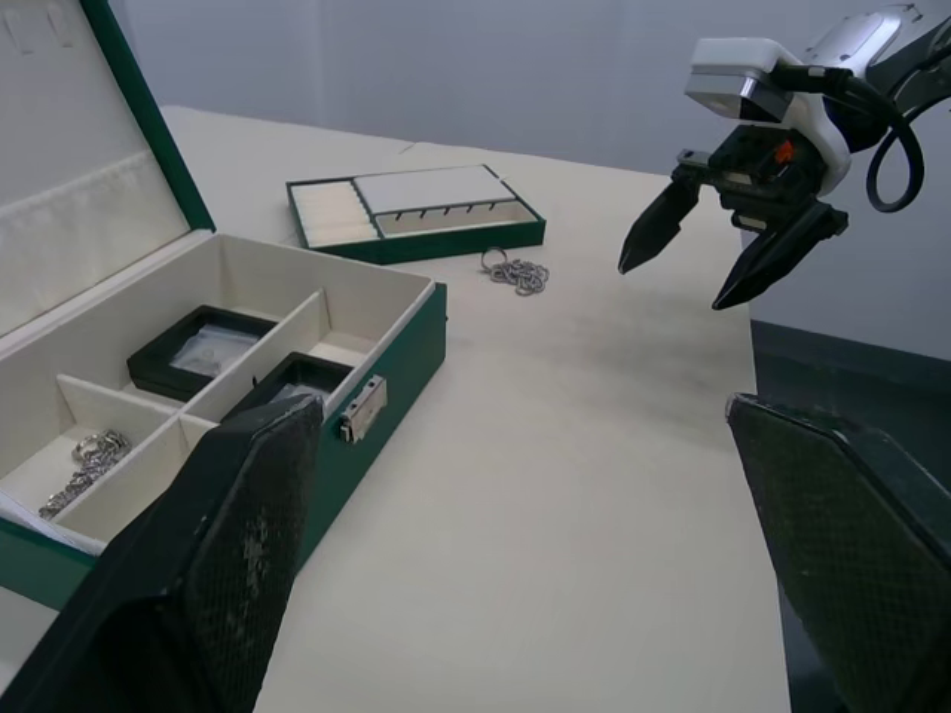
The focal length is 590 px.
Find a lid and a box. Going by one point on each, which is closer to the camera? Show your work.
Lid: pixel (97, 186), depth ~ 33.4 cm
Box: pixel (381, 219), depth ~ 51.2 cm
Comparison: 33.4 < 51.2
Closer: lid
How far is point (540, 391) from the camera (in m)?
0.365
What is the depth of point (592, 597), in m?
0.253
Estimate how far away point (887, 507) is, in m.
0.064
